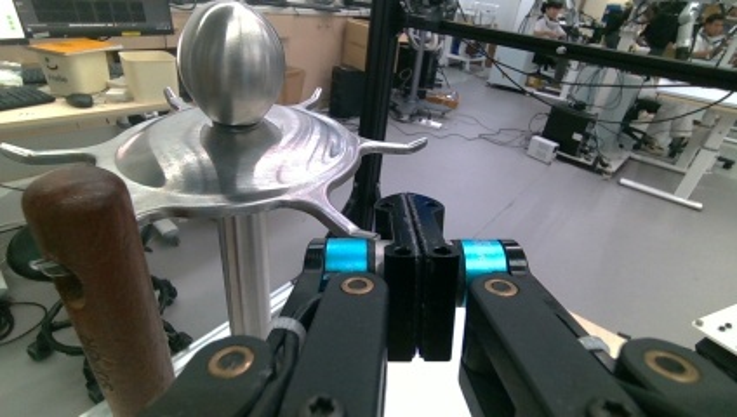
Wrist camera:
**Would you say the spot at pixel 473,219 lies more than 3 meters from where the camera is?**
nope

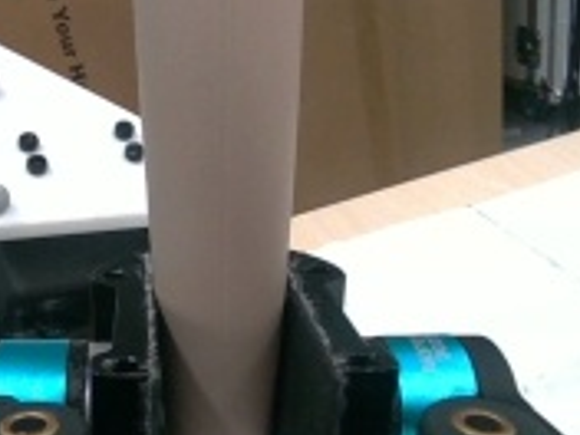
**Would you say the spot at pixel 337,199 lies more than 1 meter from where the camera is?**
yep

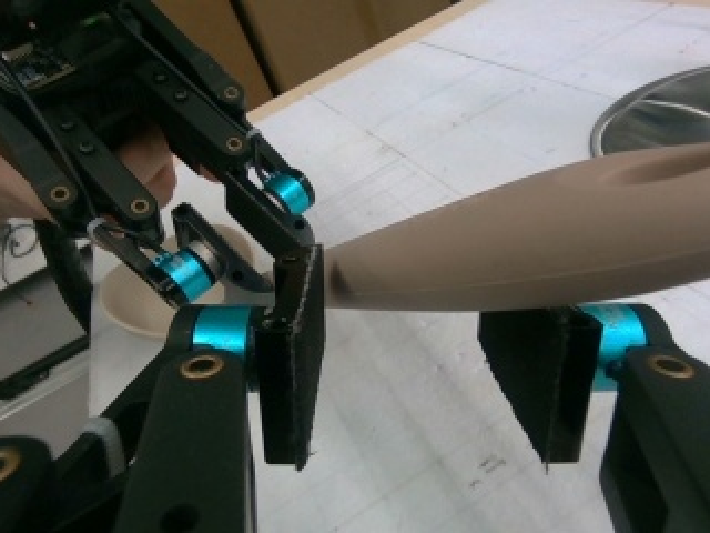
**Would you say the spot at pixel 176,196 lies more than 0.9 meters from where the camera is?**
nope

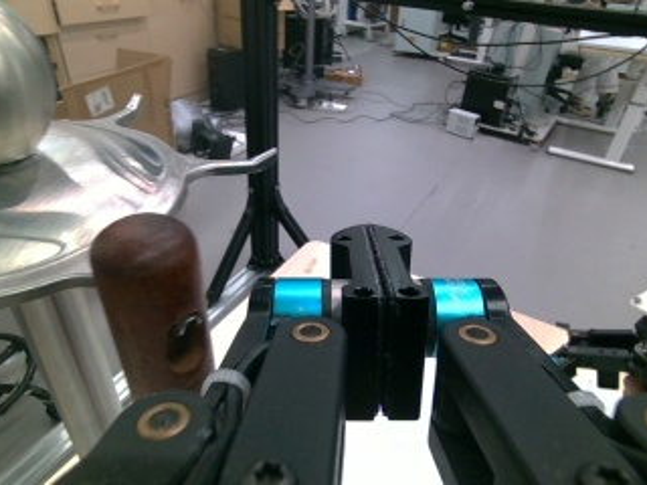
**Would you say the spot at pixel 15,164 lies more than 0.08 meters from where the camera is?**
yep

